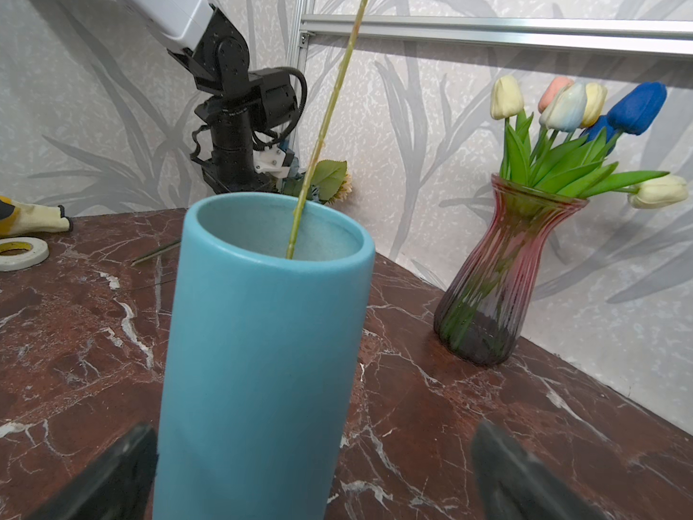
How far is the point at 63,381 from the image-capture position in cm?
26.6

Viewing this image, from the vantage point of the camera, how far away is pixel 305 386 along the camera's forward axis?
0.10 metres

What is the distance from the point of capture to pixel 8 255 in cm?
37.9

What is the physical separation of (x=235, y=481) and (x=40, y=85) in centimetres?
68.2

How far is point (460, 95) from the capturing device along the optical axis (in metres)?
0.58

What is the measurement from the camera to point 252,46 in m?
0.70

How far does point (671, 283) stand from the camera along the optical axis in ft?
1.53

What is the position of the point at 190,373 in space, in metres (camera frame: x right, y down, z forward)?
(-0.053, 0.036, 0.103)

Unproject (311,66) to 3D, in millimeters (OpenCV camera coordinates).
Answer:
(-89, -443, 773)

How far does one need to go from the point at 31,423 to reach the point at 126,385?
0.07 m

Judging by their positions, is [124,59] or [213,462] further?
[124,59]

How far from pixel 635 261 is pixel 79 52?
0.90 m

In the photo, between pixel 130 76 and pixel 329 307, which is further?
pixel 130 76

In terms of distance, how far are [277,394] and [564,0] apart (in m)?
0.62

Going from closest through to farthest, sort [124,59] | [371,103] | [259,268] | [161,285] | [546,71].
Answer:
[259,268] < [161,285] < [546,71] < [124,59] < [371,103]

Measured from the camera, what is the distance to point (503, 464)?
0.275 ft

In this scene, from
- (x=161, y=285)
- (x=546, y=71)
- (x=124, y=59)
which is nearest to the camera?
(x=161, y=285)

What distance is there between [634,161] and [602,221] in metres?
0.08

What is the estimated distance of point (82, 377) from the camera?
27.3 cm

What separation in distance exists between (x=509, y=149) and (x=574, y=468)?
1.036ft

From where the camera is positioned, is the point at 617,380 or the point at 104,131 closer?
the point at 617,380

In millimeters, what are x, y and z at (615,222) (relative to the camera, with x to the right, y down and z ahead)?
(366, -49, 488)

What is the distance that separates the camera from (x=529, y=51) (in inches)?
20.15
